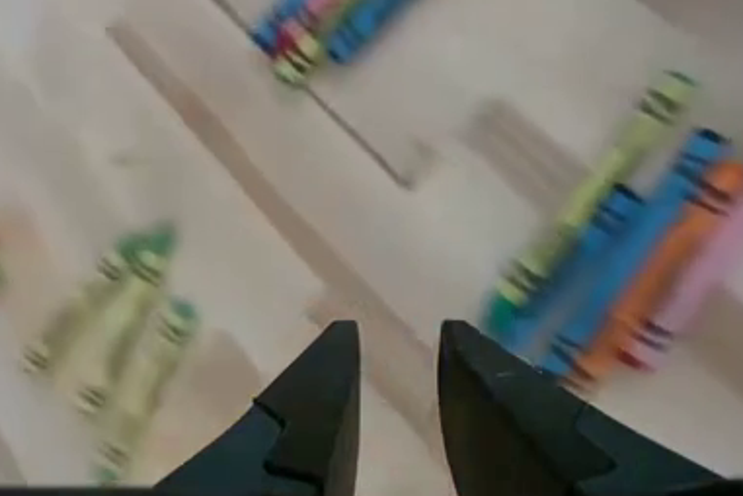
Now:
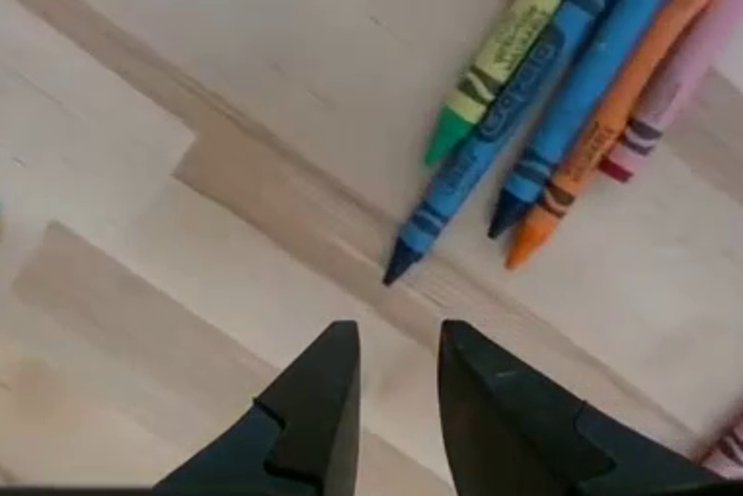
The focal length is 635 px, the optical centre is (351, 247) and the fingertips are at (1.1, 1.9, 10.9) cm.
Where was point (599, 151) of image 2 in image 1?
[612, 339]
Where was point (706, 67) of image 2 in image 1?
[712, 285]
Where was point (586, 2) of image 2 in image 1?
[604, 225]
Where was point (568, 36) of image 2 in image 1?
[590, 248]
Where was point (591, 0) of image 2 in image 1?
[609, 224]
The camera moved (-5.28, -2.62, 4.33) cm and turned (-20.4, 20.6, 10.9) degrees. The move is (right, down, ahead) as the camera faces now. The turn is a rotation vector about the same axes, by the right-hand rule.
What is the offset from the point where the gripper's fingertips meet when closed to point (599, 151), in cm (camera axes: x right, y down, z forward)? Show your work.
Same point in image 1: (612, 339)
Lens distortion: small
With the camera's turn undone = (612, 339) rotated by (20.4, -20.6, -10.9) degrees = (363, 83)
Disparity in x = 363 - 599 = -236 px
Pixels from centre = 363 - 351 = 12 px
Depth = (focal length * move right - pixels from centre * move ahead) / disparity = (635 * (-5.28) - 12 * 4.33) / (-236) = (-3352.8 - 51.96) / (-236) = -3404.76 / (-236) = 14.4 cm
Right of the camera = (x - centre x) * depth / focal length = (599 - 351) * 14.4 / 635 = 5.6 cm
Down from the camera = (y - centre y) * depth / focal length = (151 - 247) * 14.4 / 635 = -2.2 cm
From the fingertips = (right, down, depth) - fingertips = (5.6, -2.2, 14.4) - (1.1, 1.9, 10.9) = (4.5, -4.1, 3.5) cm
Between the fingers? no
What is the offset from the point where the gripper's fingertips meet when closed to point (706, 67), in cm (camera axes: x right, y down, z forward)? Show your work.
Same point in image 1: (712, 285)
Lens distortion: small
With the camera's turn undone = (712, 285) rotated by (20.4, -20.6, -10.9) degrees = (442, 17)
Disparity in x = 442 - 706 = -264 px
Pixels from centre = 442 - 351 = 91 px
Depth = (focal length * move right - pixels from centre * move ahead) / disparity = (635 * (-5.28) - 91 * 4.33) / (-264) = (-3352.8 - 394.03) / (-264) = -3746.83 / (-264) = 14.2 cm
Right of the camera ≈ 8.1 cm
Down from the camera ≈ -4.1 cm
From the fingertips = (right, down, depth) - fingertips = (8.1, -4.1, 14.2) - (1.1, 1.9, 10.9) = (7.0, -6.0, 3.3) cm
Between the fingers? no
